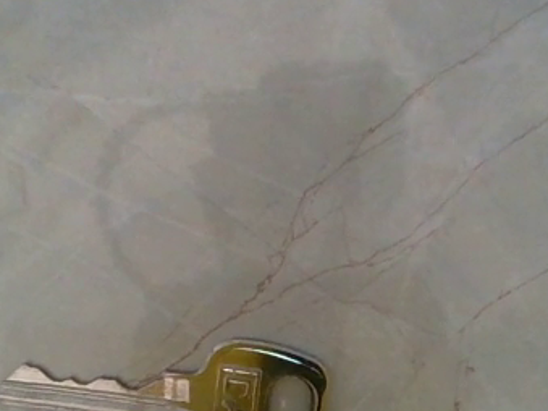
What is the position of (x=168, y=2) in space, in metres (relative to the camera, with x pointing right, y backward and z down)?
(-0.015, -0.093, -0.029)

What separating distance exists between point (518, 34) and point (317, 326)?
0.166ft

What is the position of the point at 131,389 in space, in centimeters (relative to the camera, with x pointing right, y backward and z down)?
(-2.3, -9.9, 2.9)

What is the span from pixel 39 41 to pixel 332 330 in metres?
0.06

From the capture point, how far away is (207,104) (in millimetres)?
94

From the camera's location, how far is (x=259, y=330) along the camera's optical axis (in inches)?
3.83

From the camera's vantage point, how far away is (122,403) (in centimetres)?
9.9

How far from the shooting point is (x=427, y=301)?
9.6cm

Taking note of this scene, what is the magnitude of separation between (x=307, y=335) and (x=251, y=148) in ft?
0.10

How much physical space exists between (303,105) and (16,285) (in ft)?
0.17

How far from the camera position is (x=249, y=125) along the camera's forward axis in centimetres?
9.4

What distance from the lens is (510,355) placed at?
0.315ft

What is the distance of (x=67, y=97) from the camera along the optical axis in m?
0.10

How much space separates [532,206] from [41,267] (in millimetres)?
75

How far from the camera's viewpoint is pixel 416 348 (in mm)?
97

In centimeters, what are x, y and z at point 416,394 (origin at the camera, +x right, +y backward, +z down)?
(2.2, -9.7, 2.9)

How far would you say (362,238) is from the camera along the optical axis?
3.75 inches

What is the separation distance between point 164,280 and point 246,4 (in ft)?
0.14
